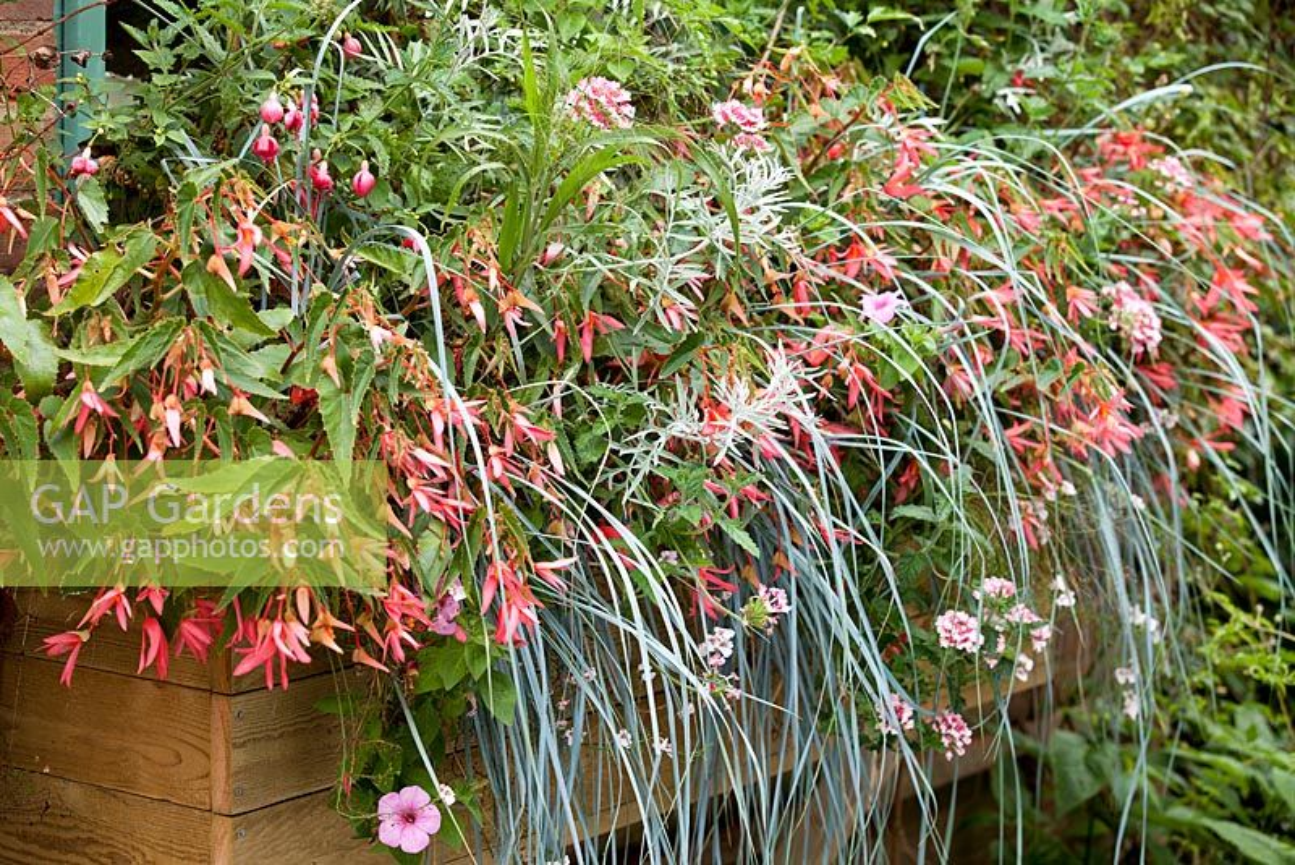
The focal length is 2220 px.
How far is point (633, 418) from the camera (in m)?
2.553
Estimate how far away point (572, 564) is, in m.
2.432
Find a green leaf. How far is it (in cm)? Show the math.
Position in the image: (109, 271)
Edges: (55, 315), (156, 235)
Span in pixels = √((156 - 55)² + (315 - 235)²) = 129 px
Real span ≈ 13.0 cm
Depth = focal length · real span / span in pixels = 2220 · 13.0 / 129 = 223.7 cm
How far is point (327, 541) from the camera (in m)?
2.128
